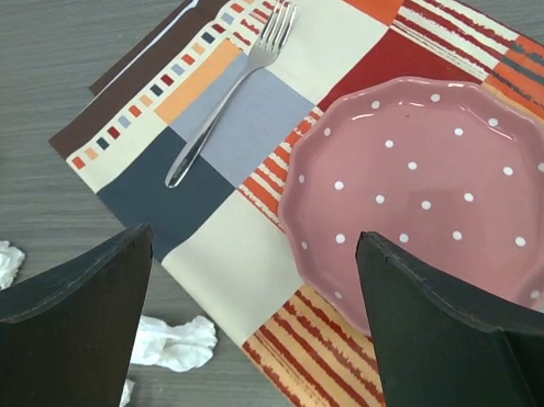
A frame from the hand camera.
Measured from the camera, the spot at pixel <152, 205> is 36 centimeters away.
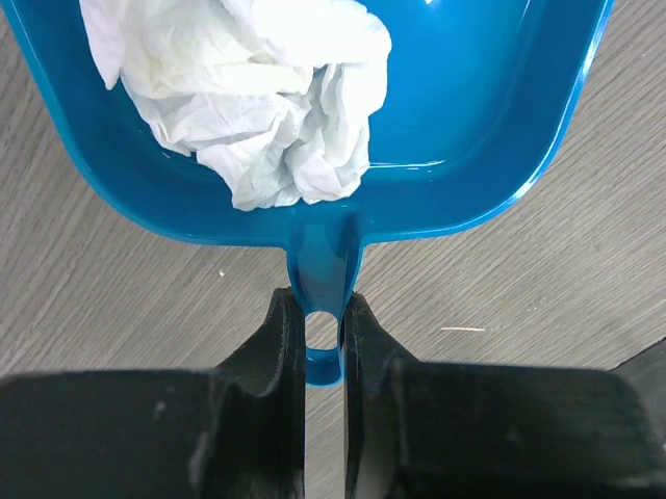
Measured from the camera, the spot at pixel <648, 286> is 21 centimeters away.
